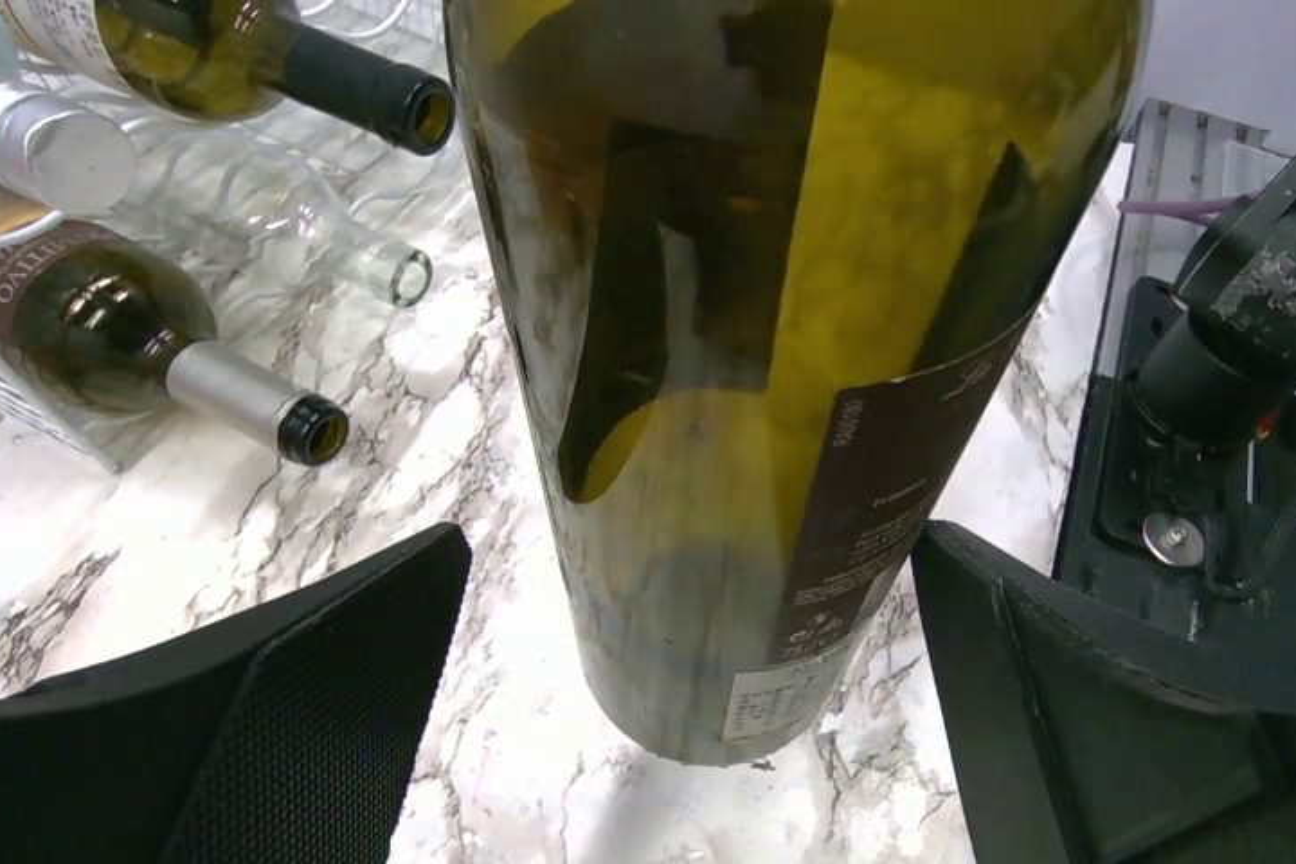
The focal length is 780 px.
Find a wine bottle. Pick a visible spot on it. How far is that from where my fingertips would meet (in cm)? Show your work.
Where the fingertips would meet: pixel (686, 540), depth ≈ 14.9 cm
Wine bottle: pixel (42, 143), depth ≈ 23.1 cm
Ahead = object depth - fingertip depth = 23.1 - 14.9 = 8.2 cm
Right of the fingertips ≈ -19.7 cm
Down from the fingertips ≈ -10.8 cm
Straight-line distance = √(ahead² + right² + down²) = √(8.2² + (-19.7)² + (-10.8)²) = 23.9 cm
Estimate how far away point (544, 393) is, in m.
0.103
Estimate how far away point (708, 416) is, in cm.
9.2
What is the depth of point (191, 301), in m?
0.337
